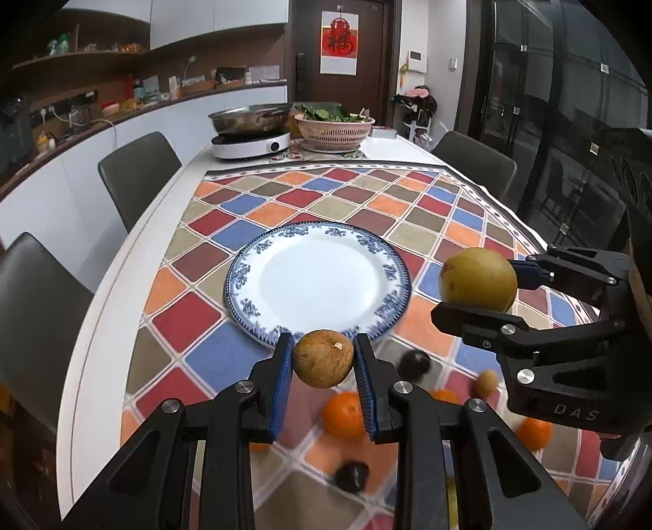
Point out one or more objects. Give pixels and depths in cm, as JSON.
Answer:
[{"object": "cooker", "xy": [253, 145], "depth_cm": 59.7}, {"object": "small brown fruit", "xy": [323, 359], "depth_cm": 10.0}, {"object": "dark plum", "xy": [414, 362], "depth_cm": 20.2}]

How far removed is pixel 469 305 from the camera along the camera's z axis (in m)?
0.112

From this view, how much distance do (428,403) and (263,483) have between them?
0.162 m

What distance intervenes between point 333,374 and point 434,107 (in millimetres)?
2286

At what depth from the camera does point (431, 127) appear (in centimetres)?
175.7

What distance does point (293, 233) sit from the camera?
0.355 metres

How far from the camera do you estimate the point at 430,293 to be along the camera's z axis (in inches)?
11.44

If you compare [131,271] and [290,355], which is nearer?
[290,355]

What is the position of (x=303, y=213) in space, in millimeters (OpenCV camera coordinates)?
(-33, -109, 420)

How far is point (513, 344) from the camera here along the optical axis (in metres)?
0.081

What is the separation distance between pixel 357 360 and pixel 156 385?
0.213 m

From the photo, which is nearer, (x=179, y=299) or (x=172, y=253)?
(x=179, y=299)

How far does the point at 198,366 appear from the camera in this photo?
0.214 meters

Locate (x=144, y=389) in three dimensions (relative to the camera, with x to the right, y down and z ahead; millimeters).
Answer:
(-180, 113, 186)

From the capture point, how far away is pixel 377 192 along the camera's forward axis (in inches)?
19.41

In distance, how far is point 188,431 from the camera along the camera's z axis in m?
0.063

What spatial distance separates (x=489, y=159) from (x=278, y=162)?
66.0cm

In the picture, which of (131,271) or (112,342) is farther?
(131,271)
